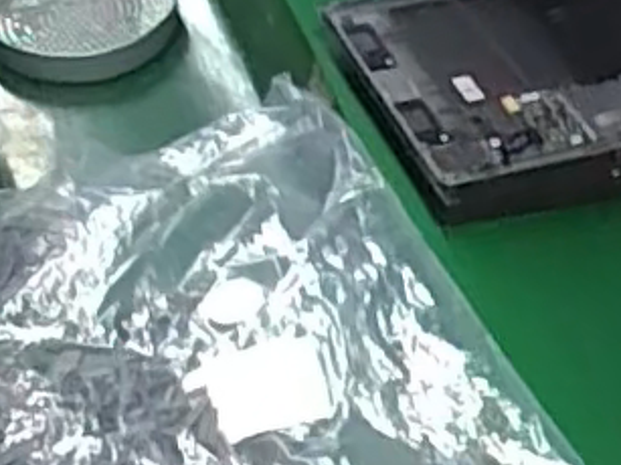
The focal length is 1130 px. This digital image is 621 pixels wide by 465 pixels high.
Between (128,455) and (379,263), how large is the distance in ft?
0.459

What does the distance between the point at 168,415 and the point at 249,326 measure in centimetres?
5.5

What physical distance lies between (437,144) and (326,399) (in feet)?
0.577

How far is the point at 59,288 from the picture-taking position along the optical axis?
470 millimetres

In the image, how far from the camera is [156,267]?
49.2cm

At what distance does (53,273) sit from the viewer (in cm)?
47.1

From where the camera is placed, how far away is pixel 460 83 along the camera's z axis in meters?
0.620

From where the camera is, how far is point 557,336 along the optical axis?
0.535 metres

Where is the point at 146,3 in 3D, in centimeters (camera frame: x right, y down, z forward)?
(-9.6, -13.4, 67.3)

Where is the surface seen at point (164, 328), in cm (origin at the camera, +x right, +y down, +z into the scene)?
(-6.2, 4.1, 47.9)

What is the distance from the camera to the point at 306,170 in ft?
1.790

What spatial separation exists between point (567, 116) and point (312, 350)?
0.705 ft

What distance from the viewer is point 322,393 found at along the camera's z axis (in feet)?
1.489

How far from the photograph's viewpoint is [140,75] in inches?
25.30

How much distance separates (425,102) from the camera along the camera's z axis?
612 millimetres

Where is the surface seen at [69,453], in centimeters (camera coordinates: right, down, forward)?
(-9.1, 8.4, 41.8)

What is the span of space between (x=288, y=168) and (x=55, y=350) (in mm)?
153

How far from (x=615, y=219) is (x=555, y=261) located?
0.046 meters
